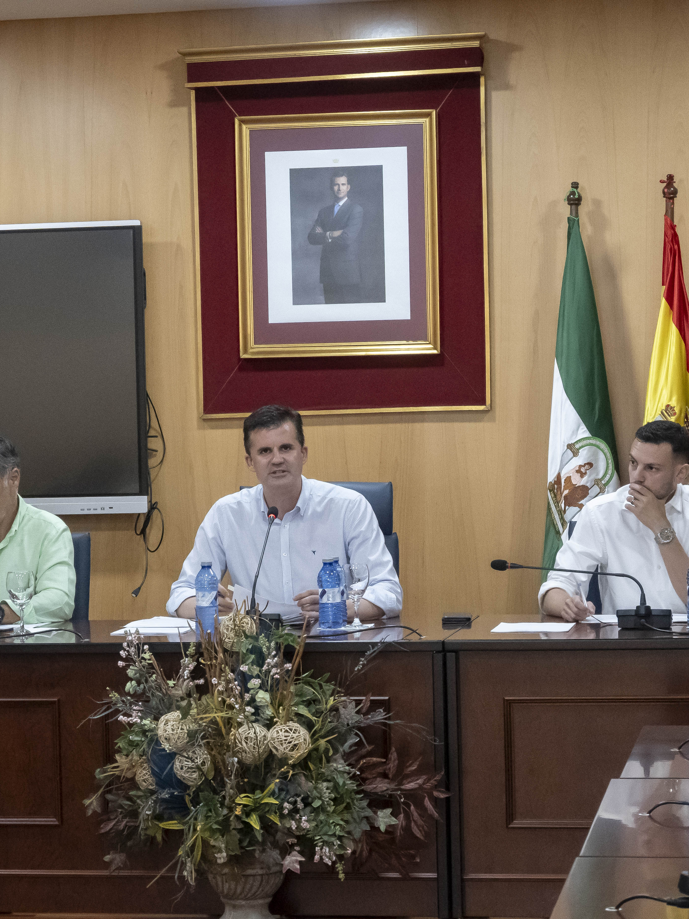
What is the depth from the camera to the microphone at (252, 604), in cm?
837.0
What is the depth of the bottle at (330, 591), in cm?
820.7
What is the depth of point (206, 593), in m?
8.219
